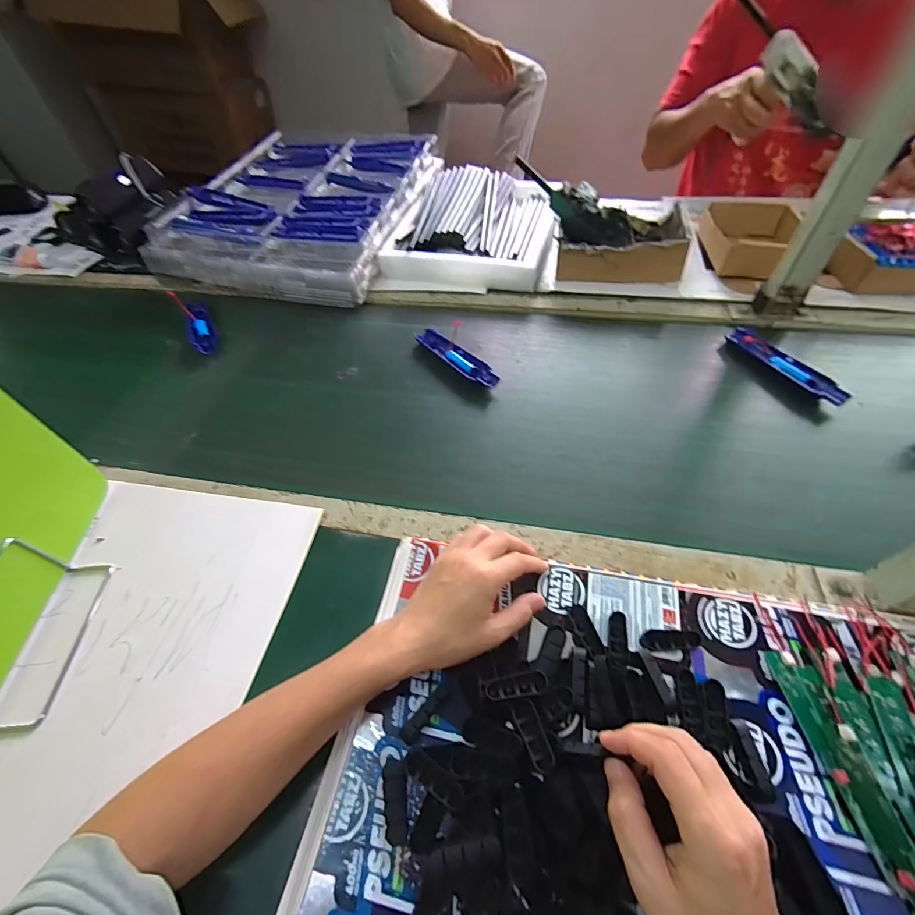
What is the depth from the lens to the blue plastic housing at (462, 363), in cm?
62.2
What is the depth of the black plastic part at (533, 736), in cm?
30.1
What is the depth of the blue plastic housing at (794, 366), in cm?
57.3
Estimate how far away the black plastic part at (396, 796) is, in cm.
30.4
